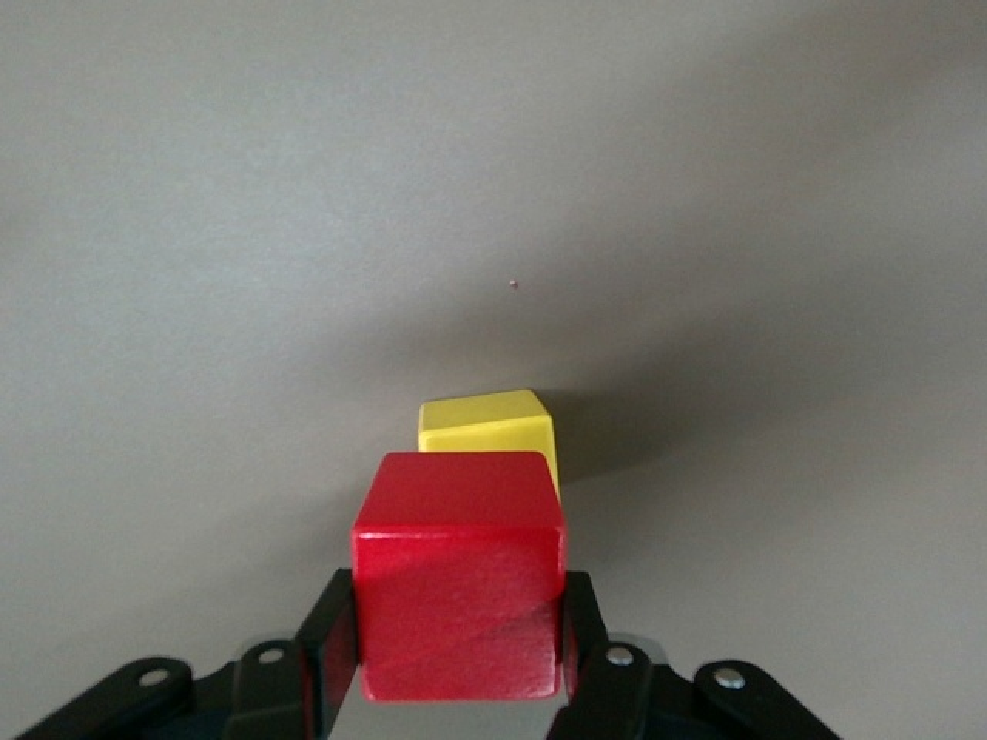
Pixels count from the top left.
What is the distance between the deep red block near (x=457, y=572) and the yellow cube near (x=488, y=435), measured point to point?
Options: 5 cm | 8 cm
8 cm

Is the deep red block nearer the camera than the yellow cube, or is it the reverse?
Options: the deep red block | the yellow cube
the deep red block

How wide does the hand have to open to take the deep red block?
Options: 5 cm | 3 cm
5 cm

